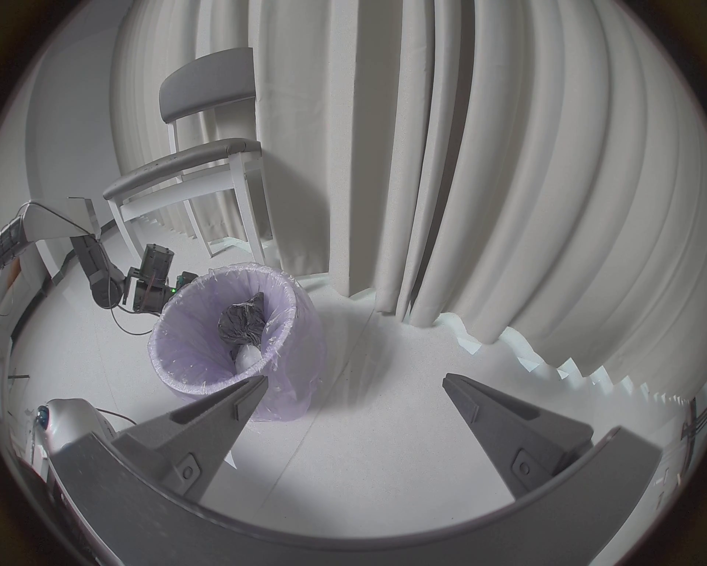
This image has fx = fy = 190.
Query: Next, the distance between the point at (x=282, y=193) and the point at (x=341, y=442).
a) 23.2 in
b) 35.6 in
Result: a
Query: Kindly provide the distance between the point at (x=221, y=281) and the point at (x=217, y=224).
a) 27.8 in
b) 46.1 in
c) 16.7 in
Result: a
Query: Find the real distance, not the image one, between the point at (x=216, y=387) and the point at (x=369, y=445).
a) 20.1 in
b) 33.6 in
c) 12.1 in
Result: c
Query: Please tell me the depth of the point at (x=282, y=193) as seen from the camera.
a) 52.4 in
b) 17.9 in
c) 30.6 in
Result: b
